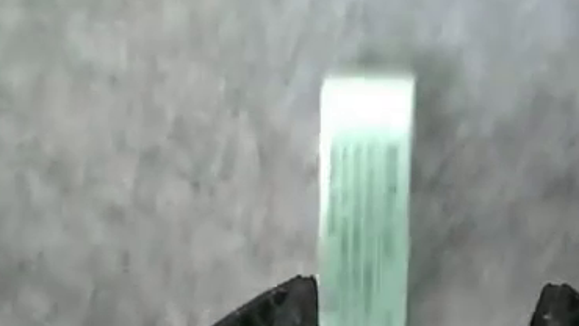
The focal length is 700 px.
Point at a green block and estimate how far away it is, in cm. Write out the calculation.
Position in the image: (366, 235)
Opposite edges: (319, 237), (409, 239)
Apparent size = √((409 − 319)² + (239 − 237)²) = 90 px
Physical size ≈ 1.7 cm
Distance from the camera = focal length × physical size ÷ apparent size = 700 × 1.7 ÷ 90 = 13.2 cm
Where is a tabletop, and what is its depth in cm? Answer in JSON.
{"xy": [99, 46], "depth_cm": 13.0}
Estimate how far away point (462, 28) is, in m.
0.132
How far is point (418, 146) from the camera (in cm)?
13.7
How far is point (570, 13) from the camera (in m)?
0.132
